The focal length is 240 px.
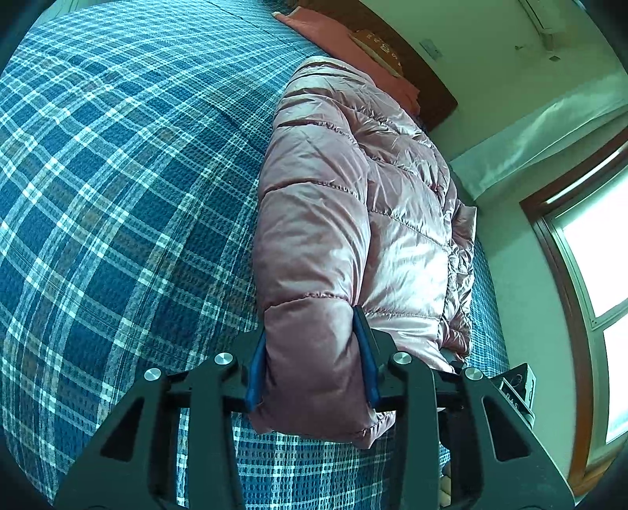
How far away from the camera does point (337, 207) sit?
120 millimetres

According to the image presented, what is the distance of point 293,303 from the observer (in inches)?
3.68

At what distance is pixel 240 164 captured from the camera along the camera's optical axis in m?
0.186

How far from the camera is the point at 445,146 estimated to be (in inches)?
54.22

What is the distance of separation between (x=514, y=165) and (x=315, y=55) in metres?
0.848

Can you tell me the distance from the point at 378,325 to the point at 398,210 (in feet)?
0.264

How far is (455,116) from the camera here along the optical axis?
4.483ft

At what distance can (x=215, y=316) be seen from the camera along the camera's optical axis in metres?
0.128

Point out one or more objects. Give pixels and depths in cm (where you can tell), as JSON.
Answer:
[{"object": "orange-red pillow", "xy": [341, 35]}, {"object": "blue plaid bedspread", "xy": [118, 176], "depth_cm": 11.0}, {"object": "dark headboard", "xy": [423, 78], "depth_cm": 122.8}, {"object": "pink puffer jacket", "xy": [353, 204], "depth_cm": 12.8}, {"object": "window", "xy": [593, 251]}]

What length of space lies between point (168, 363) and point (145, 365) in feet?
0.043

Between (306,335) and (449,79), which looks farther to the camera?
(449,79)

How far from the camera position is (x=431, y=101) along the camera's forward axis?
1.350 metres

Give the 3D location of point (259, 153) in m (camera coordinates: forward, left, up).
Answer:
(0.207, 0.051, 0.095)

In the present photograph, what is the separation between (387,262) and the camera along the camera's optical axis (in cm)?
13.9

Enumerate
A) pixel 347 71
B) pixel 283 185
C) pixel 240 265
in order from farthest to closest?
1. pixel 347 71
2. pixel 240 265
3. pixel 283 185

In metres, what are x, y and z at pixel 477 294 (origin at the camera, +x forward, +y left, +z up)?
(0.562, -0.453, -0.104)

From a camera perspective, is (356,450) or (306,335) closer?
(306,335)

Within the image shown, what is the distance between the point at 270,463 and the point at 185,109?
0.276 metres
